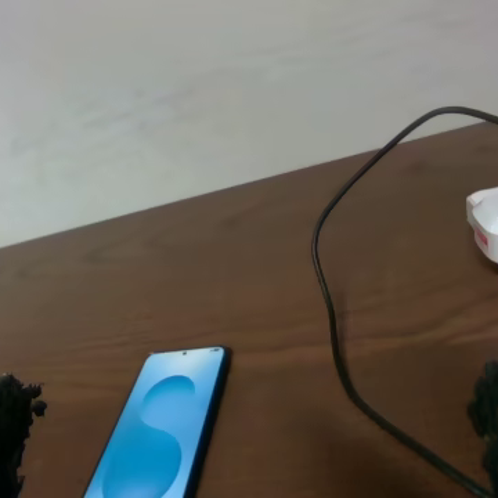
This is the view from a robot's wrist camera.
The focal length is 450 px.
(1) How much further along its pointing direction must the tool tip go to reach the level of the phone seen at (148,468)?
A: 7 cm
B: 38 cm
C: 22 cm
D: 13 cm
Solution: D
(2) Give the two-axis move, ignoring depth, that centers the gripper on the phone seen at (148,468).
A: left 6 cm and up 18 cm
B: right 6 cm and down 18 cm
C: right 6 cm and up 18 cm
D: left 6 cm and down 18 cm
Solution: D
